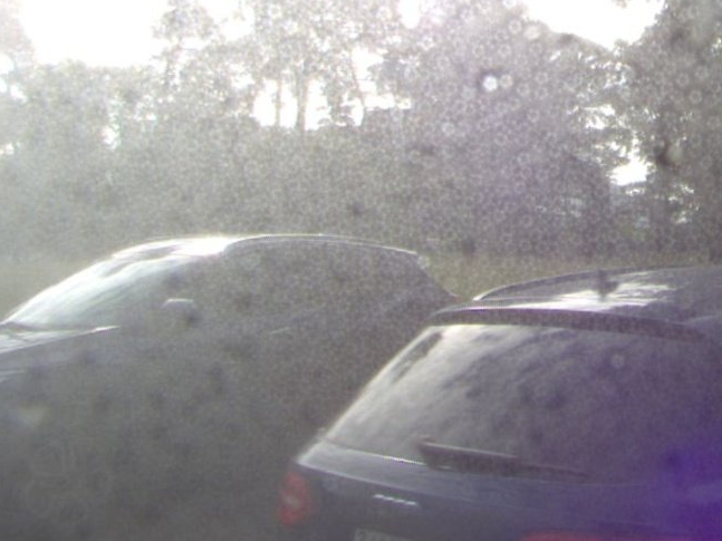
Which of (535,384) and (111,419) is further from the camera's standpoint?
(111,419)

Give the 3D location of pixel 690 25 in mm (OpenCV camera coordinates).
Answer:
(7415, -5362, 23848)

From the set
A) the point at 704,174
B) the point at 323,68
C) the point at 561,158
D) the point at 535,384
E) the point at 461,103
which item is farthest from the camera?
the point at 461,103

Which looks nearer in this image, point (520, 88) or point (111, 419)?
point (111, 419)

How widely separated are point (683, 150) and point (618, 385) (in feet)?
71.3

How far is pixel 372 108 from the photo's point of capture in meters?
79.0

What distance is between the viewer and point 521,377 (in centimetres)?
386

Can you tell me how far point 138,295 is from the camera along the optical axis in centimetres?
759

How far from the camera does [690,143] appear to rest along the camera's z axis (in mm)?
23900

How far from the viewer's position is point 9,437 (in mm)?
6094

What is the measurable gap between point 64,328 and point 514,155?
55.1 m

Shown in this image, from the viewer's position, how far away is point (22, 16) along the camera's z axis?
6284 cm

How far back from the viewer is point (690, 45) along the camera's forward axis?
78.0 feet

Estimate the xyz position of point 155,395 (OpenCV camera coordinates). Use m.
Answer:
(-1.12, 0.68, 6.58)

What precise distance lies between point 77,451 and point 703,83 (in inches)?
781

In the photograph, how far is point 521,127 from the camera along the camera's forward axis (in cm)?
6107

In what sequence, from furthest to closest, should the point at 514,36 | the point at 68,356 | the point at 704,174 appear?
the point at 514,36, the point at 704,174, the point at 68,356

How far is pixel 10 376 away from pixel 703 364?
4.42 metres

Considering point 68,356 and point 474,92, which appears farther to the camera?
point 474,92

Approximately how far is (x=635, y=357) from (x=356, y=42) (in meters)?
63.1

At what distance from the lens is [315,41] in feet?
216

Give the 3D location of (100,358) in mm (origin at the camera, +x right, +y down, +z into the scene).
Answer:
(-1375, 463, 6408)

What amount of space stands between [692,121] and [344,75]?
41.1 metres
